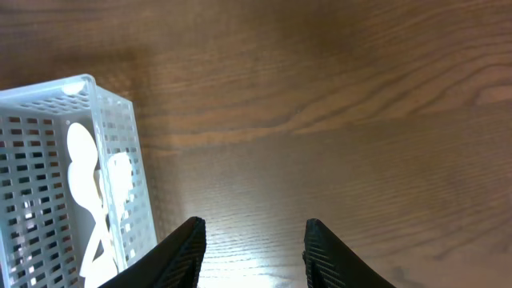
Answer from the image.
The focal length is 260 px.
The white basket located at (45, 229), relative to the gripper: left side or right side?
Left.

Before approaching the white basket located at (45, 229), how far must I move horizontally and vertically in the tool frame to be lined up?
Shift 240 millimetres to the left and 142 millimetres down.

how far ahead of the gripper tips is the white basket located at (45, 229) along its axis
154 millimetres along the approach axis.

